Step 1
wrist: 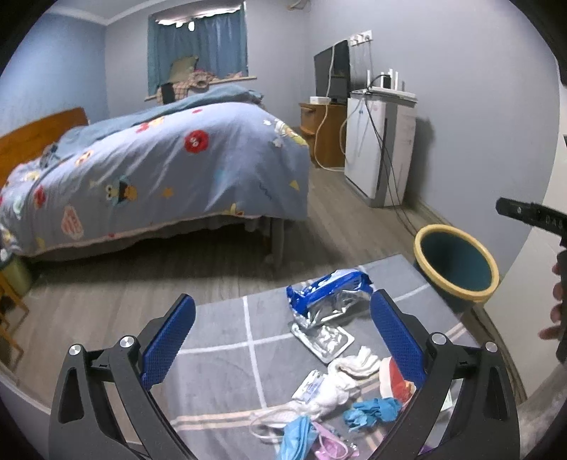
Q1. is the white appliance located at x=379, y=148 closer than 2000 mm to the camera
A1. Yes

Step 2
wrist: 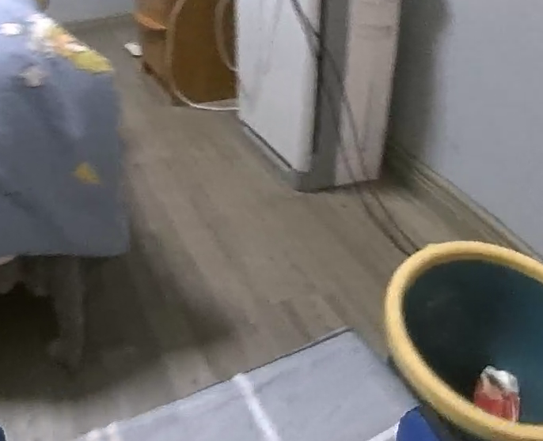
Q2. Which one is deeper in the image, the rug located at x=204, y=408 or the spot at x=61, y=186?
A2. spot at x=61, y=186

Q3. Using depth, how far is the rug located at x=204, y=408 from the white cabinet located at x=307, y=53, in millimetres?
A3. 783

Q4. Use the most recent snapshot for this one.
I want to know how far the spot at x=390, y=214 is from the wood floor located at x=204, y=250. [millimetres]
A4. 434

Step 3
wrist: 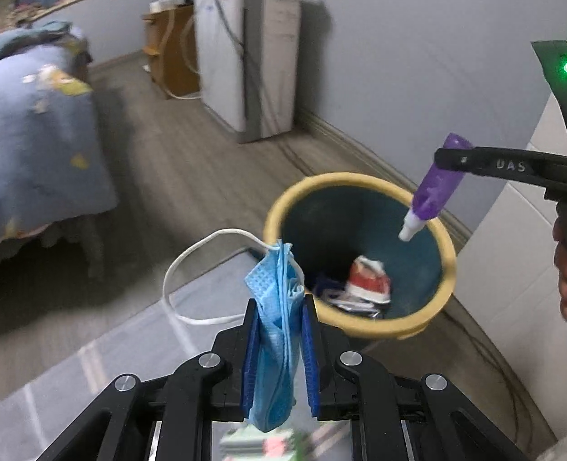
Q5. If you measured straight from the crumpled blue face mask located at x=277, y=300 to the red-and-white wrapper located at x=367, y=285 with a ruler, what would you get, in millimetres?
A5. 420

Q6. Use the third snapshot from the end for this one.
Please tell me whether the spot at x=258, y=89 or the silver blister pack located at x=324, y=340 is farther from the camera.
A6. spot at x=258, y=89

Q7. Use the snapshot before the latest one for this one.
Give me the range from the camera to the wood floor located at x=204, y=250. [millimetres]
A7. 930

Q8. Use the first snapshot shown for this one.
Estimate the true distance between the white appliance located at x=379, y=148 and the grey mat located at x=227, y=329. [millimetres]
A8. 999

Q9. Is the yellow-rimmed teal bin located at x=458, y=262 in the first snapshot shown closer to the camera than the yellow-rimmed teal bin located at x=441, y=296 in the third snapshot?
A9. No

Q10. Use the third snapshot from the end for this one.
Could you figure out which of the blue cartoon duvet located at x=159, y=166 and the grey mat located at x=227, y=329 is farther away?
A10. blue cartoon duvet

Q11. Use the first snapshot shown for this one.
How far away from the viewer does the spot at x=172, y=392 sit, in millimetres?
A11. 235

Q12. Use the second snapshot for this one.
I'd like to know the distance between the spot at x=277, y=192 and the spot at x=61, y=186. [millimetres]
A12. 628

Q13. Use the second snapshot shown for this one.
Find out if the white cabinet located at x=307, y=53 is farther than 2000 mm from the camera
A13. No

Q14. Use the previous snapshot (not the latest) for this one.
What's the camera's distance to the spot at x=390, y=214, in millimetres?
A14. 1084

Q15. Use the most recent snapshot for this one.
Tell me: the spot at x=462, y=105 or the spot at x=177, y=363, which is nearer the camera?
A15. spot at x=177, y=363

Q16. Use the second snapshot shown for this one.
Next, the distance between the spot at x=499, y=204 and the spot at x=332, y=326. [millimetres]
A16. 459

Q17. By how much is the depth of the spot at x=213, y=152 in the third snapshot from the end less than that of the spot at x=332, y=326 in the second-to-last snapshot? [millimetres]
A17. 186

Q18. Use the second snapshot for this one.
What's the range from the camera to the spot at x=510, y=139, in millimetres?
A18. 875

